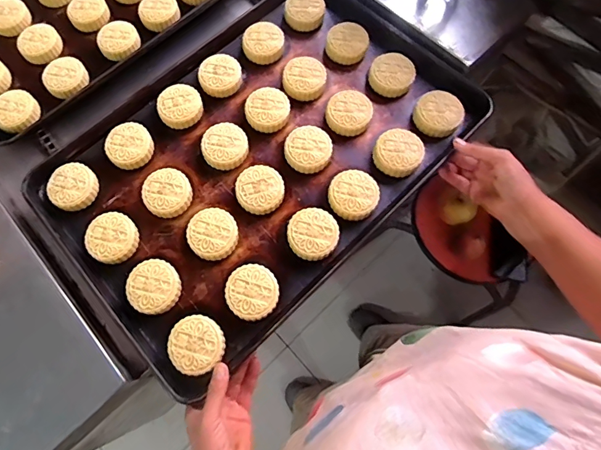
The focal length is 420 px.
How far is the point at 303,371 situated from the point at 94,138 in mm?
1014

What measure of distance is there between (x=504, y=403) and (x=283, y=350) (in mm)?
1122

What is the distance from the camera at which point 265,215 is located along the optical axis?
607 mm

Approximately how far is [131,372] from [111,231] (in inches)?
7.21

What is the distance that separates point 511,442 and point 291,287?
329 millimetres

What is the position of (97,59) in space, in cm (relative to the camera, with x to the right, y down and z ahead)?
(-34.7, -28.2, 66.3)

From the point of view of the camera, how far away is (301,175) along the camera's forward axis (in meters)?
0.616

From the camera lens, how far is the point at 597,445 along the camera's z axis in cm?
25.8

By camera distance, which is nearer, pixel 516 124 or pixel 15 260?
pixel 15 260

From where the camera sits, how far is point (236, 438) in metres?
0.506

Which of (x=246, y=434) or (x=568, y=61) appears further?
(x=568, y=61)

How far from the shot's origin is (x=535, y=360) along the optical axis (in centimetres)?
32.1

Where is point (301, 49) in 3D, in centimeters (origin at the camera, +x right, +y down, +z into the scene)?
(-0.1, -29.5, 68.6)

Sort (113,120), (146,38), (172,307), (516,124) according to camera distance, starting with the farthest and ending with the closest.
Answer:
(516,124) > (146,38) > (113,120) > (172,307)

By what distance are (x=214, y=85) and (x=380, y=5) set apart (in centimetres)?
29.4

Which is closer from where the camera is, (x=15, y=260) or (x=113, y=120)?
(x=15, y=260)

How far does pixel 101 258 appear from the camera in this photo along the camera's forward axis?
543mm

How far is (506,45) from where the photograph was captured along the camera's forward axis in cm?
88.6

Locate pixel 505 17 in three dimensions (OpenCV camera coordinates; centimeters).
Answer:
(33.8, -34.9, 71.3)

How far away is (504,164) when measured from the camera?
55.8 centimetres

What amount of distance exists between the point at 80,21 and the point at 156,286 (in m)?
0.486

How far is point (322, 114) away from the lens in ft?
2.124

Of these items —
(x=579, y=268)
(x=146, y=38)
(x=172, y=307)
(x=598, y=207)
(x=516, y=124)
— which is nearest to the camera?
(x=579, y=268)
